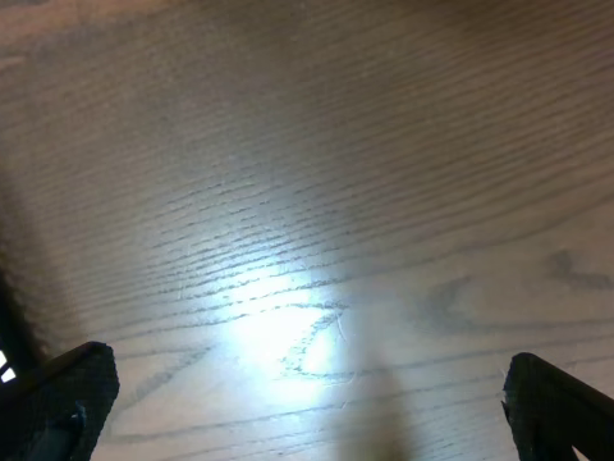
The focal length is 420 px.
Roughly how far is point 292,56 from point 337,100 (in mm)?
30

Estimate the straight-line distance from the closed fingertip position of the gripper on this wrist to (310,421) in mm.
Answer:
206

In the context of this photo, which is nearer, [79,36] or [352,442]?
[79,36]

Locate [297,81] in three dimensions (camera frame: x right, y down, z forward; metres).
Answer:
(-0.005, -0.074, 0.205)

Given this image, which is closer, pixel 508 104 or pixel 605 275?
pixel 508 104

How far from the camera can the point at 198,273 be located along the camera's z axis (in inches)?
9.47

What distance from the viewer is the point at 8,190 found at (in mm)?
223

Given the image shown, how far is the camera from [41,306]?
24.7cm

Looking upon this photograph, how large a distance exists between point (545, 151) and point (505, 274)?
7.2 centimetres

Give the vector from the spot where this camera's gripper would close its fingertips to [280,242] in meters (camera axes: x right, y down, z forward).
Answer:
(-0.015, -0.028, 0.139)

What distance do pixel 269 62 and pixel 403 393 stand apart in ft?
0.710

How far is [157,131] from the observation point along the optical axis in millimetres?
213

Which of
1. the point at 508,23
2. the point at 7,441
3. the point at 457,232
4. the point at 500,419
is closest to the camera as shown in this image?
the point at 7,441

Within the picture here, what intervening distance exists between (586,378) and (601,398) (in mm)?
244

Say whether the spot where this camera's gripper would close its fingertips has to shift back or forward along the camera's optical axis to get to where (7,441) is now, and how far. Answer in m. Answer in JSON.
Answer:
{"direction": "back", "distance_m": 0.031}

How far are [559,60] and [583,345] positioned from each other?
0.564ft

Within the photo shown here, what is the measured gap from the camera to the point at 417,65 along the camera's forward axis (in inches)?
7.97

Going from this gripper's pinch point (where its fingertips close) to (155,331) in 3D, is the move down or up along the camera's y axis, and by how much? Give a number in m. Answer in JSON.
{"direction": "down", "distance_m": 0.027}

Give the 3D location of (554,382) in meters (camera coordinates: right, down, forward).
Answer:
(0.047, 0.029, 0.078)

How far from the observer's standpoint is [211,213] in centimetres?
22.8

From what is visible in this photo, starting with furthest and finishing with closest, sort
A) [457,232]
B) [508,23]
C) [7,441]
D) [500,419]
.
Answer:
[500,419] > [457,232] > [508,23] > [7,441]

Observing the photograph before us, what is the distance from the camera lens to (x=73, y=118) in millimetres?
210

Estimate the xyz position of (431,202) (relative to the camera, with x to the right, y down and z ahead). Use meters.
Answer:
(0.068, -0.015, 0.226)

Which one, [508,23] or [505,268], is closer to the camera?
[508,23]

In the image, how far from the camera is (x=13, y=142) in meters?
0.214

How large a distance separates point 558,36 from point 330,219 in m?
0.143

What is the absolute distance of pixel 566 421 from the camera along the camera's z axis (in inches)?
2.92
